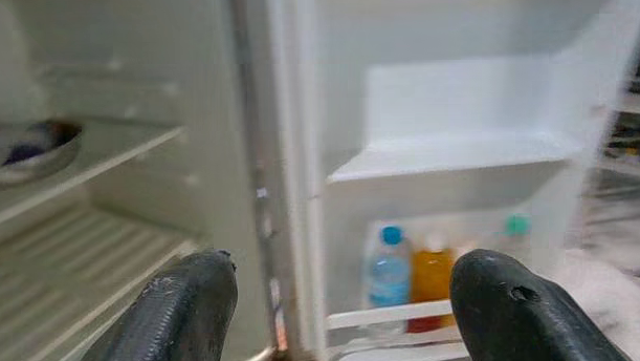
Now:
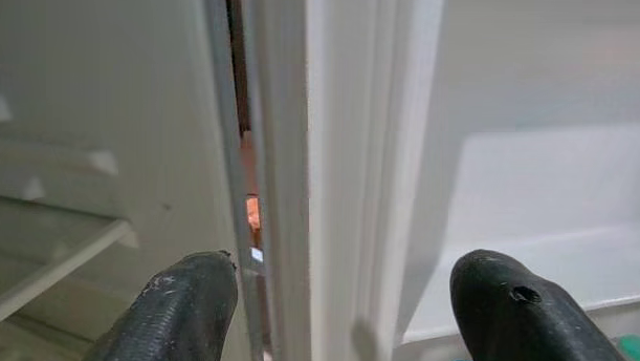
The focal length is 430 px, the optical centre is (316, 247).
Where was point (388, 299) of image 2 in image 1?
[311, 139]
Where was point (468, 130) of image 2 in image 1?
[369, 60]
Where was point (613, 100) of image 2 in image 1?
[457, 42]
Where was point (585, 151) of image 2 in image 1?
[448, 75]
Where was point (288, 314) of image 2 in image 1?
[274, 177]
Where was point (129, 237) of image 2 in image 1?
[182, 136]
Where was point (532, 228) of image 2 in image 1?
[424, 126]
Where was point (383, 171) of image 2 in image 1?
[300, 67]
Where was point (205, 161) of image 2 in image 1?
[226, 82]
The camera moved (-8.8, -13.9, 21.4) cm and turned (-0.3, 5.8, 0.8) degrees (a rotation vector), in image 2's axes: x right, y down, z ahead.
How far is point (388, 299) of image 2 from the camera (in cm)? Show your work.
Match in image 1: (311, 139)
Lens distortion: small
Corrected for the turn = (311, 139) rotated by (0.3, -5.8, -0.8) degrees = (266, 136)
Parallax in y = 136 - 299 = -163 px
Pixels from centre = 136 - 247 = -111 px
Depth = (focal length * move down - pixels from centre * move ahead) / parallax = (430 * (-13.9) - (-111) * 21.4) / (-163) = (-5977 - (-2375.4)) / (-163) = -3601.6 / (-163) = 22.1 cm
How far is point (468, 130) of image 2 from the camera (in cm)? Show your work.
Match in image 1: (369, 60)
Lens distortion: small
Corrected for the turn = (369, 60) rotated by (0.3, -5.8, -0.8) degrees = (323, 58)
Parallax in x = 323 - 468 = -145 px
Pixels from centre = 323 - 316 = 7 px
Depth = (focal length * move right - pixels from centre * move ahead) / parallax = (430 * (-8.8) - 7 * 21.4) / (-145) = (-3784 - 149.8) / (-145) = -3933.8 / (-145) = 27.1 cm
